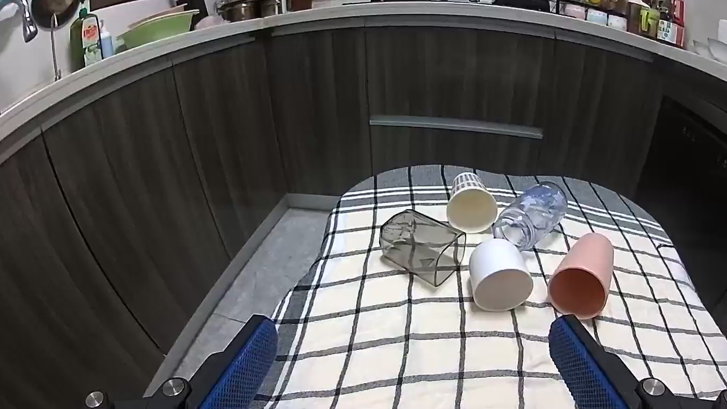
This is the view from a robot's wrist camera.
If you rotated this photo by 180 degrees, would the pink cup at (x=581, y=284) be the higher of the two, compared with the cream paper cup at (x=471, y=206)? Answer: yes
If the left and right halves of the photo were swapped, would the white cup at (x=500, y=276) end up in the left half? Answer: yes
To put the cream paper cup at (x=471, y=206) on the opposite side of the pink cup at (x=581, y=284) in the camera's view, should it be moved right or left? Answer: right
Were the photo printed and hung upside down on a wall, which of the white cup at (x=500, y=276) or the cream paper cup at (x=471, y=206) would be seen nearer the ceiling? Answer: the white cup
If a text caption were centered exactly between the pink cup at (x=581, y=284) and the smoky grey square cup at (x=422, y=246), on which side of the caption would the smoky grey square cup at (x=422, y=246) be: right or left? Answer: left
